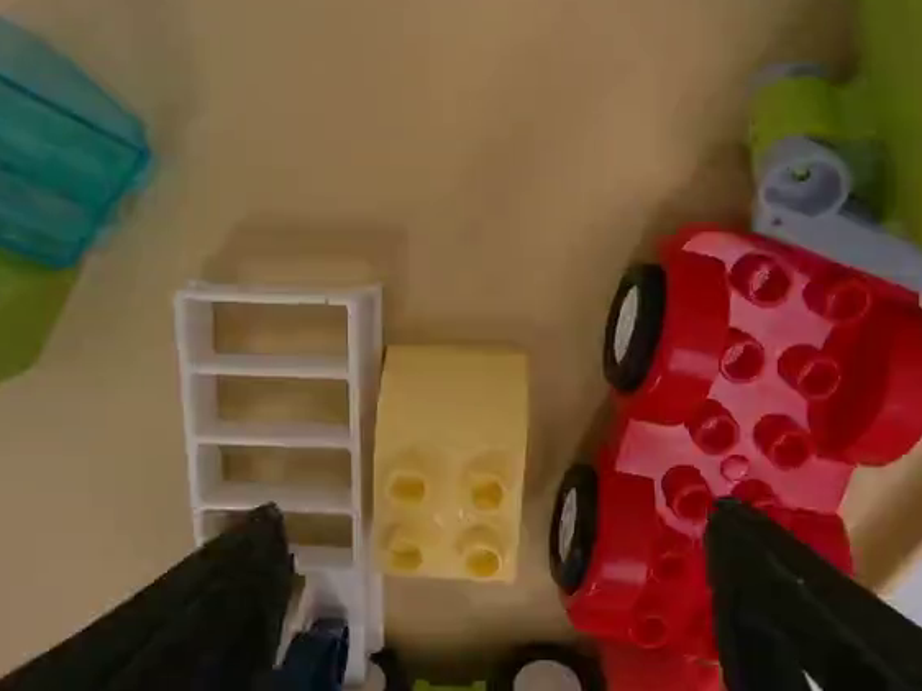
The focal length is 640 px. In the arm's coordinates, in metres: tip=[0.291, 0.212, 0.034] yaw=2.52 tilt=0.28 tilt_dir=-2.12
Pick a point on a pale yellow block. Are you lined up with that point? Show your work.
Pale yellow block: pixel (451, 460)
Spot straight below the gripper: (503, 434)
Error right in the image ≈ -0.010 m
Error up in the image ≈ -0.006 m
Image right, in the arm's axes = (cos(yaw), sin(yaw)) = (cos(2.52), sin(2.52)) = (-0.813, 0.582)
Image up, in the arm's axes = (-sin(yaw), cos(yaw)) = (-0.582, -0.813)
Move = error right × image right + error up × image up = -0.010 × (-0.813, 0.582) + (-0.006) × (-0.582, -0.813) = (0.012, -0.001) m
Target = tip + move = (0.291, 0.212) + (0.012, -0.001) = (0.303, 0.211) m
Distance to move = √(0.012² + (-0.001)²) = 0.012 m
Lined up (within 0.02 m)? 0.012 < 0.02, so yes
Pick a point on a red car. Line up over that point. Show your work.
Red car: pixel (721, 429)
Spot straight below the gripper: (503, 434)
Error right in the image ≈ 0.046 m
Error up in the image ≈ 0.001 m
Image right, in the arm's axes = (cos(yaw), sin(yaw)) = (cos(2.52), sin(2.52)) = (-0.813, 0.582)
Image up, in the arm's axes = (-sin(yaw), cos(yaw)) = (-0.582, -0.813)
Move = error right × image right + error up × image up = 0.046 × (-0.813, 0.582) + 0.001 × (-0.582, -0.813) = (-0.038, 0.026) m
Target = tip + move = (0.291, 0.212) + (-0.038, 0.026) = (0.253, 0.238) m
Distance to move = √((-0.038)² + 0.026²) = 0.046 m
Lined up before moving (within 0.02 m)? 0.046 ≥ 0.02, so no
